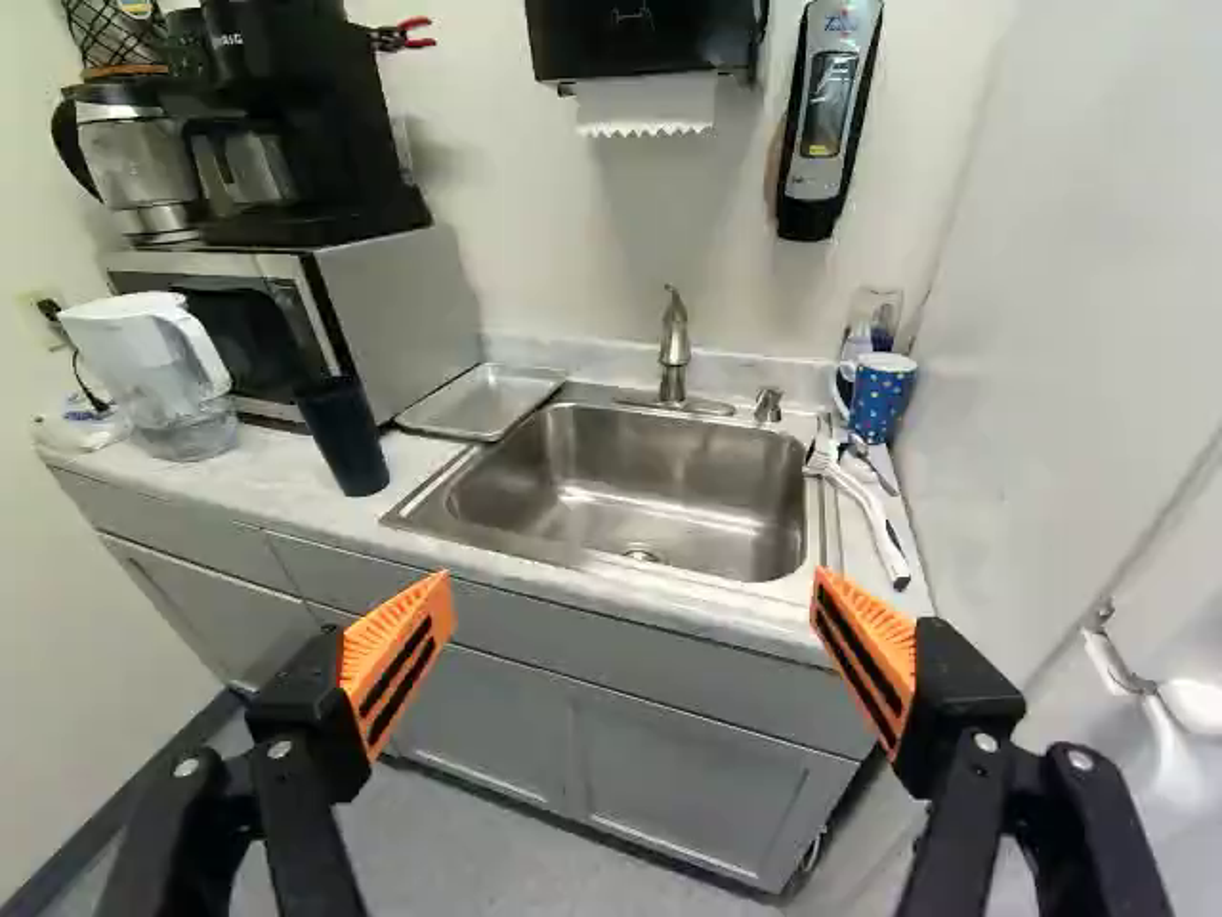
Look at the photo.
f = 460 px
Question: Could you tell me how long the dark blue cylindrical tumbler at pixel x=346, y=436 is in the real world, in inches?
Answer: It's 7.0 inches long.

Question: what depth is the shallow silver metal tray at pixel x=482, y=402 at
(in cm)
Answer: 98.2 centimetres or so.

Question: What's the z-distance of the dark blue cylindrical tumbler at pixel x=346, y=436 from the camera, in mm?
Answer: About 665 millimetres from the camera.

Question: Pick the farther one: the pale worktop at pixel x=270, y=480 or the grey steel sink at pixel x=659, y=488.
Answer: The farther one is the grey steel sink.

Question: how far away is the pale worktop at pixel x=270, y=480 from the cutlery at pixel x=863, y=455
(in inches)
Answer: 40.0 inches or so.

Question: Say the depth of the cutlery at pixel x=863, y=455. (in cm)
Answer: Looks like 79.0 centimetres.

